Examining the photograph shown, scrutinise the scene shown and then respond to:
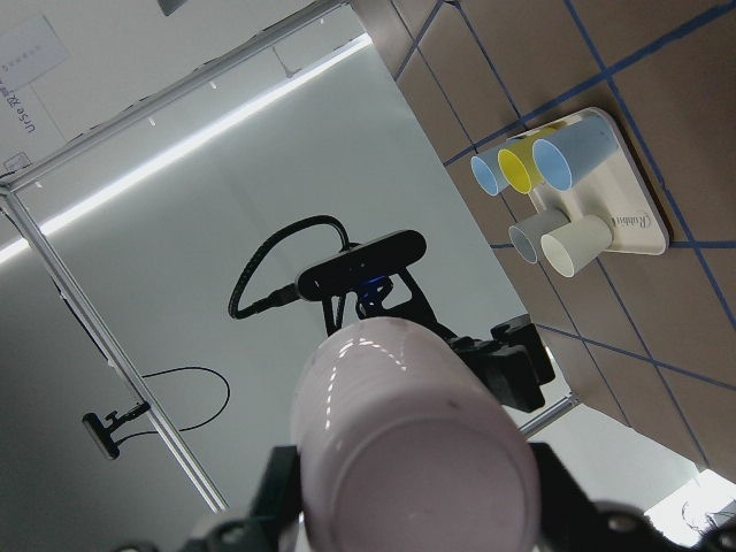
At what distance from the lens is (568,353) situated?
51.52 inches

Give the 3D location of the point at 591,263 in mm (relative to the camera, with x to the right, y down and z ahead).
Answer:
(382, -15, 936)

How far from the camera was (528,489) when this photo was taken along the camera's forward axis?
122mm

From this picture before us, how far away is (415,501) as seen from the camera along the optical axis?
11.9cm

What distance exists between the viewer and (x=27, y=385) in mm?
2122

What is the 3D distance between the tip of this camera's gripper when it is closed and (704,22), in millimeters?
518

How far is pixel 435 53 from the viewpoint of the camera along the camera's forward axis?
1018 mm

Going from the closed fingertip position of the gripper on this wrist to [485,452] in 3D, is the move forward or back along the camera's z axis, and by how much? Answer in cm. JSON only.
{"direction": "back", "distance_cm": 3.9}

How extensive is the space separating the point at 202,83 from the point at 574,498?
4.286 ft

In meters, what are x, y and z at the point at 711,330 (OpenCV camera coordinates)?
(0.465, 0.080, 0.732)

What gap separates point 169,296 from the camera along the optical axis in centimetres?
221.1

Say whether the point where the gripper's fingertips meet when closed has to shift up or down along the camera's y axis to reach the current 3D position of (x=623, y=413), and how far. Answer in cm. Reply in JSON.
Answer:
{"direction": "down", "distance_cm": 25.9}

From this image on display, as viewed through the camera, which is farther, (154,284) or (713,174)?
(154,284)

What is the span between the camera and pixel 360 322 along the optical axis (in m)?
0.20

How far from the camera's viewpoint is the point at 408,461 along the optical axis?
11.9cm

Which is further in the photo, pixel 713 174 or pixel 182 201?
pixel 182 201

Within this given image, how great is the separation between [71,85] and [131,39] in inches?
11.87

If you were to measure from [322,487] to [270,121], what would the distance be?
220.8 cm

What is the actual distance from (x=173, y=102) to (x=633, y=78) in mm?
1019

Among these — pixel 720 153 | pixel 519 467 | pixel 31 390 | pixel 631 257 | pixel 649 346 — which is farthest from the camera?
pixel 31 390

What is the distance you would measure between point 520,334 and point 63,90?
2.40 m

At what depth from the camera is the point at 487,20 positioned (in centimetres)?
79.3

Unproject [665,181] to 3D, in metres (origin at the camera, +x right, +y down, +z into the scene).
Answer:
(0.353, -0.111, 0.645)

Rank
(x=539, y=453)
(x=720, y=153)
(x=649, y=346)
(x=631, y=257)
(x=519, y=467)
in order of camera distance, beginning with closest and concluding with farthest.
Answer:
(x=519, y=467) → (x=539, y=453) → (x=720, y=153) → (x=631, y=257) → (x=649, y=346)

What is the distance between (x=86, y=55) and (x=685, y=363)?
2.31 metres

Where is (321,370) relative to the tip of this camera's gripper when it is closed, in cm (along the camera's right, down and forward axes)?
(-2.8, -2.9, 0.9)

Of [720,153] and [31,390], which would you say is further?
[31,390]
